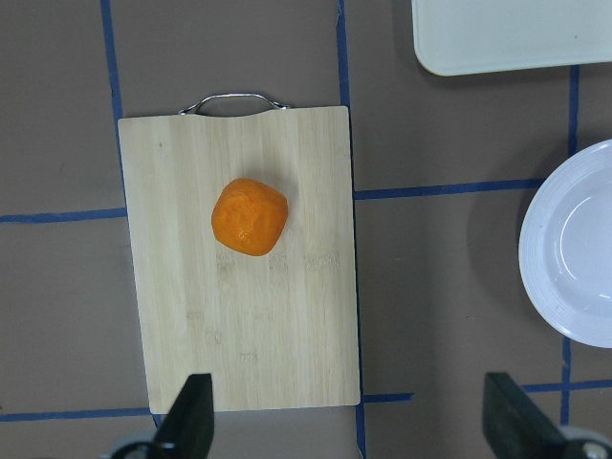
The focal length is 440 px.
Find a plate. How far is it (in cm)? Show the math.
Location: (566, 231)
Edge pixels: (565, 162), (565, 335)
Size in the image = 335 - 162 = 173 px
Actual size: about 18.1 cm
Distance from the camera = focal length * actual size / size in the image = 440 * 18.1 / 173 = 46.0 cm
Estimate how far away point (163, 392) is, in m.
0.51
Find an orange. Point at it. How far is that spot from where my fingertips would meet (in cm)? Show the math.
Where the fingertips would meet: at (342, 390), depth: about 16.0 cm
Orange: at (251, 210), depth: about 40.6 cm
Ahead = object depth - fingertip depth = 40.6 - 16.0 = 24.6 cm
Right of the fingertips: about -6.4 cm
Down from the fingertips: about -7.6 cm
Straight-line distance = sqrt(ahead^2 + right^2 + down^2) = sqrt(24.6^2 + (-6.4)^2 + (-7.6)^2) = 26.5 cm
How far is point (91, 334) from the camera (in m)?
0.51
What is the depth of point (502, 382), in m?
0.14
